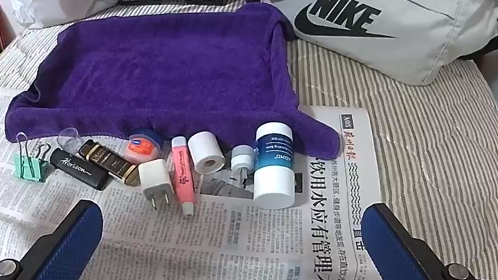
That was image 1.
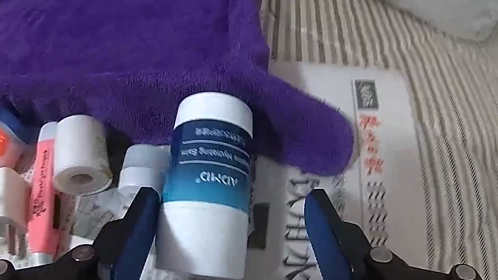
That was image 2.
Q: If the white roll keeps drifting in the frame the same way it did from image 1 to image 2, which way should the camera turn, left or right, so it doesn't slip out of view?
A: left
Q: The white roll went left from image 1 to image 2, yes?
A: yes
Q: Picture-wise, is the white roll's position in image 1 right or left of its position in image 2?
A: right
